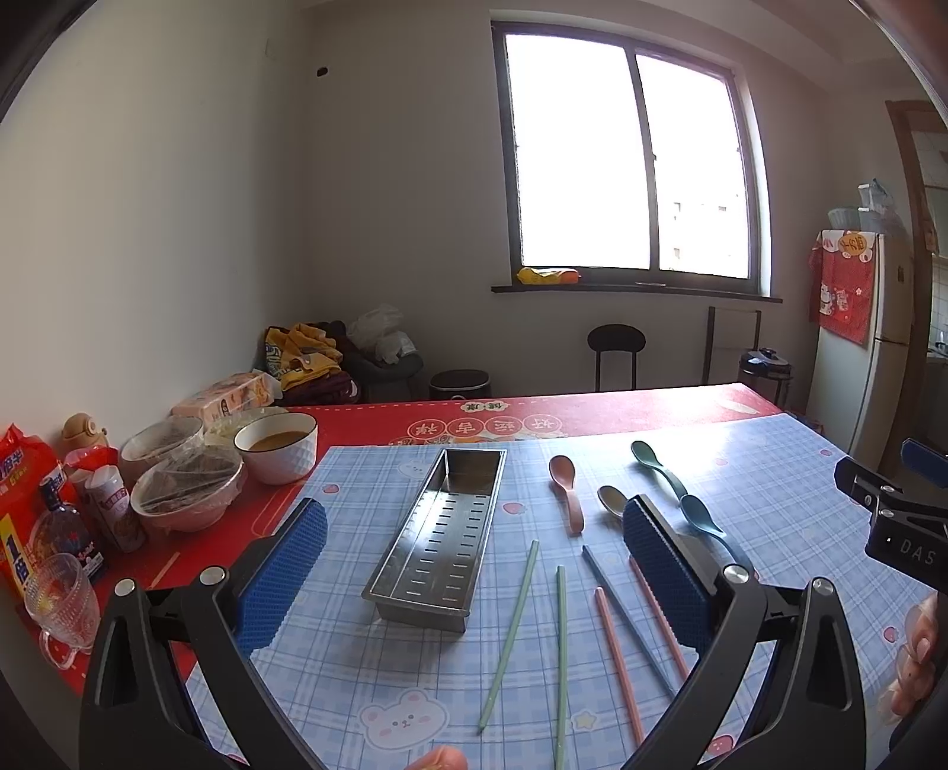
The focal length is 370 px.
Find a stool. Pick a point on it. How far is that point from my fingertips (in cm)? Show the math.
Where the fingertips would meet: pixel (470, 489), depth ~ 13.1 cm
Stool: pixel (455, 383), depth ~ 136.4 cm
Forward = object depth - fingertip depth = 136.4 - 13.1 = 123.3 cm
Right of the fingertips ~ -5.7 cm
Down from the fingertips ~ -7.4 cm
Distance = sqrt(forward**2 + right**2 + down**2) = sqrt(123.3**2 + (-5.7)**2 + (-7.4)**2) = 123.7 cm
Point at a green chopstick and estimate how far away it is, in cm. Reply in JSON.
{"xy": [534, 546], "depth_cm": 37.6}
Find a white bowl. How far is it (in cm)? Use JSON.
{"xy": [288, 464], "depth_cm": 49.2}
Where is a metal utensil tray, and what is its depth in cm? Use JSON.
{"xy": [422, 581], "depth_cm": 33.7}
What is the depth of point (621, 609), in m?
0.276
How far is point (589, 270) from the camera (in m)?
1.505
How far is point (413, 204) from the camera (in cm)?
131.8
